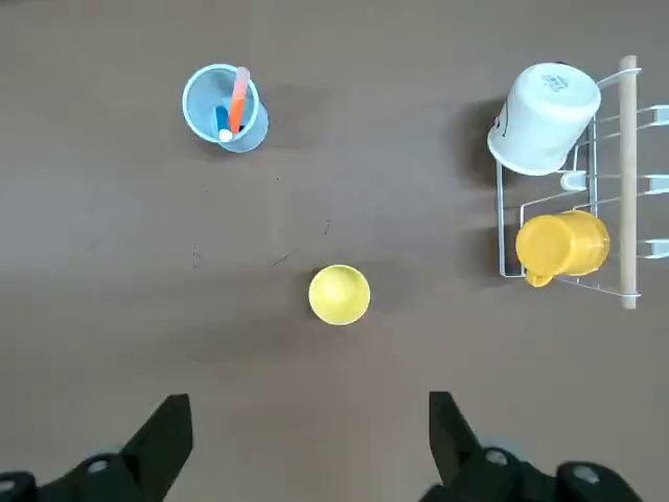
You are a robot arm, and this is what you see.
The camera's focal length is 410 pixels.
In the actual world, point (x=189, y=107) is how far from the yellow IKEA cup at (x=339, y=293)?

Approx. 11.8 in

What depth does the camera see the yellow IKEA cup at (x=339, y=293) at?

Approx. 22.0 in

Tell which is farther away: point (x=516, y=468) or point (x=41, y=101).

Point (x=41, y=101)

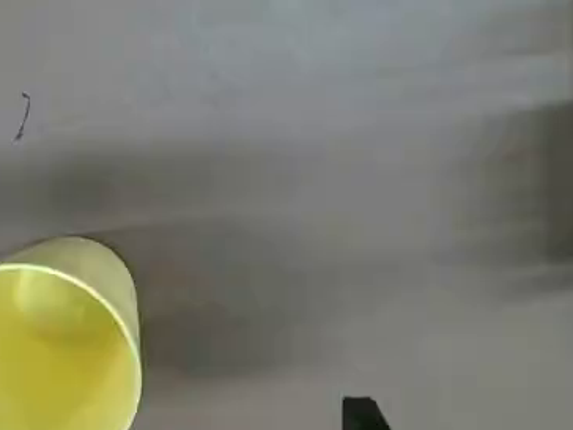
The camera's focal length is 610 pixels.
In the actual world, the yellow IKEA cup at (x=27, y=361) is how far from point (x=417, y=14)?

Approx. 8.6 in

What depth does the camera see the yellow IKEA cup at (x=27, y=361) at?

Approx. 9.6 in

